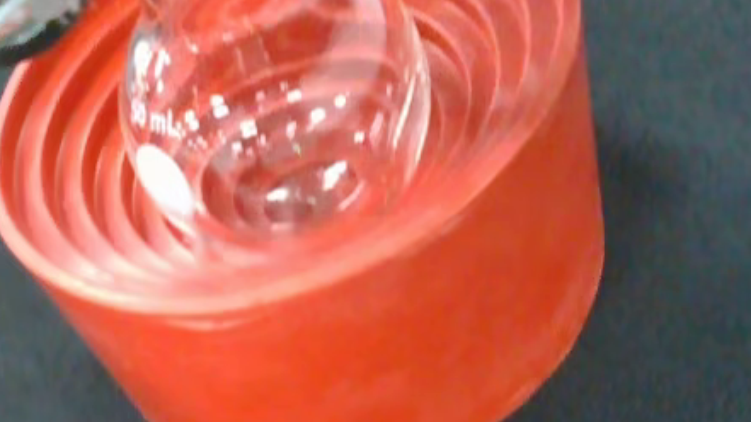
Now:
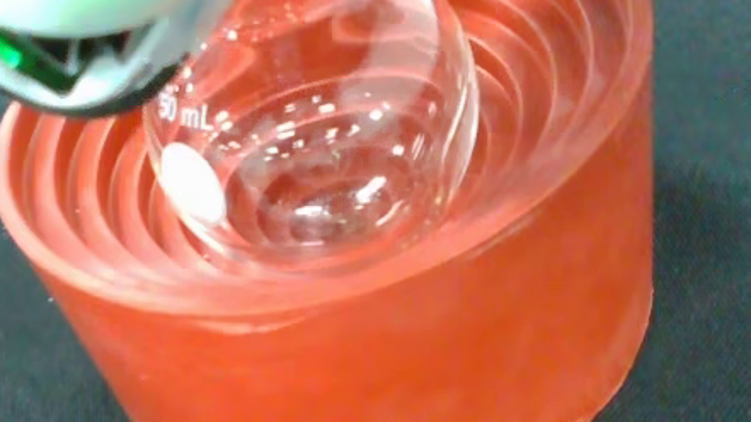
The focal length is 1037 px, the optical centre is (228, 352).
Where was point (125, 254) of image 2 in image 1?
[106, 247]
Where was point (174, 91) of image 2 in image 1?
[142, 95]
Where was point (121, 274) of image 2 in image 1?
[101, 271]
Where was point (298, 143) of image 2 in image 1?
[261, 140]
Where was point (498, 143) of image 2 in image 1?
[449, 125]
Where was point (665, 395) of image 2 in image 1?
[610, 359]
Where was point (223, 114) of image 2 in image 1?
[190, 113]
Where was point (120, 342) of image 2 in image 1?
[100, 337]
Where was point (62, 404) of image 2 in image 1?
[64, 376]
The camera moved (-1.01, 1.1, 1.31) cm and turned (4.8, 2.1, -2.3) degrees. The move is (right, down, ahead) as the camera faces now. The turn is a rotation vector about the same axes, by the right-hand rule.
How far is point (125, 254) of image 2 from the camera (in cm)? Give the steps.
Match in image 1: (106, 247)
Lens distortion: small
Corrected for the turn = (106, 247) rotated by (-4.8, -2.1, 2.3) degrees = (71, 328)
Parallax in y = 328 − 254 = 74 px
Pixels from centre = 328 − 352 = -24 px
Depth = (focal length × move down − pixels from centre × move ahead) / parallax = (1037 × 1.1 − (-24) × 1.31) / 74 = (1140.7 − (-31.44)) / 74 = 1172.14 / 74 = 15.8 cm
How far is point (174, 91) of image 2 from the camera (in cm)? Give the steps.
Match in image 1: (142, 95)
Lens distortion: small
Corrected for the turn = (142, 95) rotated by (-4.8, -2.1, 2.3) degrees = (114, 181)
Parallax in y = 181 − 91 = 90 px
Pixels from centre = 181 − 352 = -171 px
Depth = (focal length × move down − pixels from centre × move ahead) / parallax = (1037 × 1.1 − (-171) × 1.31) / 90 = (1140.7 − (-224.01)) / 90 = 1364.71 / 90 = 15.2 cm
